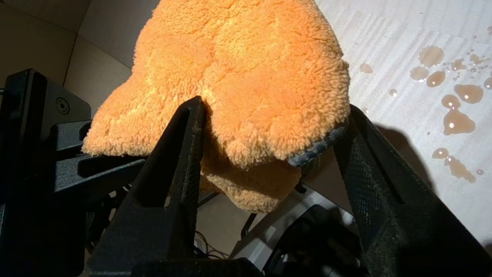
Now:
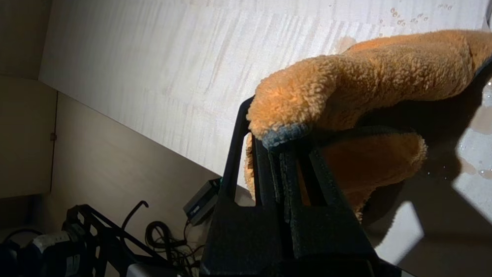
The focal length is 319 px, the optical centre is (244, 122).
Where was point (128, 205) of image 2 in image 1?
hidden
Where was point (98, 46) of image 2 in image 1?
[153, 10]
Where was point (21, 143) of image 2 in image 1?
hidden
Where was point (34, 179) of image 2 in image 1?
hidden
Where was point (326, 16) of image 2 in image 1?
[415, 23]
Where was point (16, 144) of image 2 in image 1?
hidden
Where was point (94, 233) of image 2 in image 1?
[109, 196]
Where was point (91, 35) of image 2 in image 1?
out of view
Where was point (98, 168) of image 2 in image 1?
hidden
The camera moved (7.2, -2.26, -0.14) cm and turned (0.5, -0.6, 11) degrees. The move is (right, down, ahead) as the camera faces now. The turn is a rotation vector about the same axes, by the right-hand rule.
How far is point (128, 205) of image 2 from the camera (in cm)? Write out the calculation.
Same point in image 1: hidden, so can't triangulate
Depth by eye ≈ 214.1 cm
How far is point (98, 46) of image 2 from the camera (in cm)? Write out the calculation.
Same point in image 1: (153, 10)
Lens distortion: small
Without the rotation = (153, 10) rotated by (-0.5, 0.6, -11) degrees = (138, 32)
Parallax in x = 138 - 98 = 40 px
Pixels from centre = 138 - 244 = -106 px
Depth = (focal length × move right - pixels from centre × move ahead) / parallax = (319 × 7.2 - (-106) × (-0.14)) / 40 = (2296.8 - 14.84) / 40 = 2281.96 / 40 = 57.0 cm
